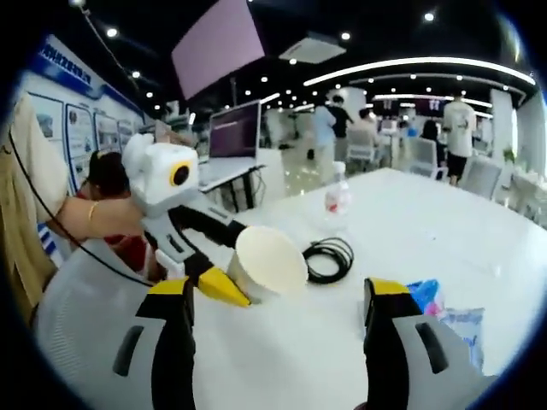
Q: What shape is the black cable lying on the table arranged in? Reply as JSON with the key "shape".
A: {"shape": "round coil"}
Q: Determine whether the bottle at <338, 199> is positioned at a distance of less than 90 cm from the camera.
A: yes
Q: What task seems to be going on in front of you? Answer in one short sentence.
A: Another hand-held gripper seems to be handling a white cup at the table.
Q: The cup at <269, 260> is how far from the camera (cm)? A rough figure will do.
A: Roughly 15 cm from the viewpoint.
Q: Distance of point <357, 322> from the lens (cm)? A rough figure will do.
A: Somewhere near 21 cm.
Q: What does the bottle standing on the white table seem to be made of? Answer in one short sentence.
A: It seems to be made of clear plastic.
